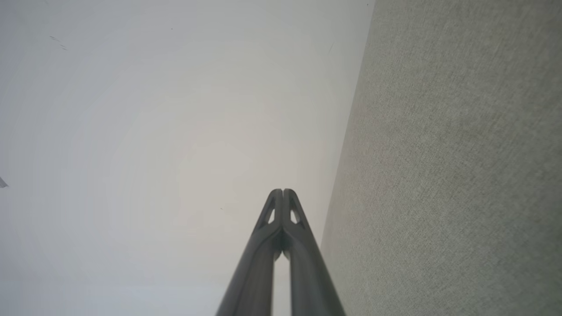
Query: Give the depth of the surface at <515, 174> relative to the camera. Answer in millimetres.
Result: 109 millimetres.
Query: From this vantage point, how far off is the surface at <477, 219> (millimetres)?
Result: 131 millimetres.
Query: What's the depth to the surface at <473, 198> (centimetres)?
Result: 13.3 centimetres.
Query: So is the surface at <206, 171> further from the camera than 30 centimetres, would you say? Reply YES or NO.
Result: YES.
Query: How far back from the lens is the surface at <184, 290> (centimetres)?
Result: 72.1 centimetres.
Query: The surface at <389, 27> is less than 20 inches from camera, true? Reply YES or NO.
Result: YES.
